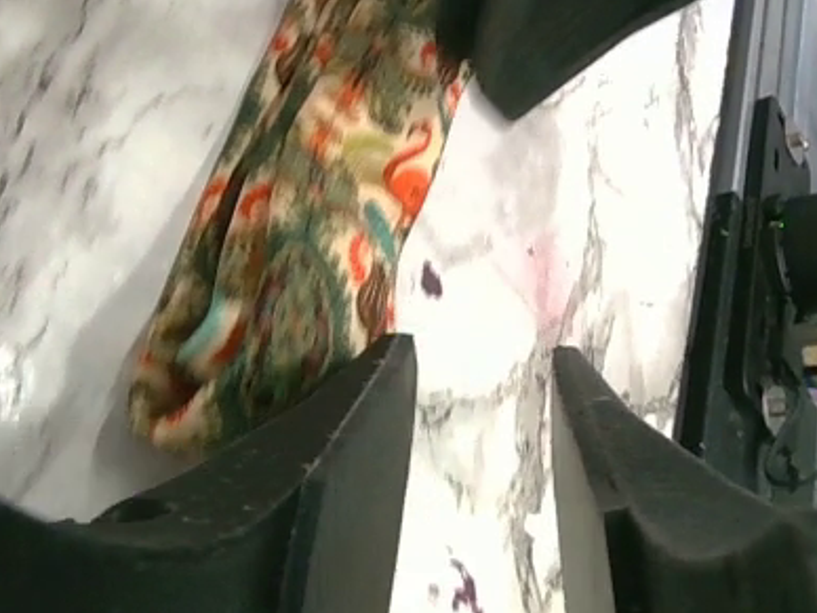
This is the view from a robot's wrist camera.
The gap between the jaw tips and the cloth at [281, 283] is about 38 millimeters.
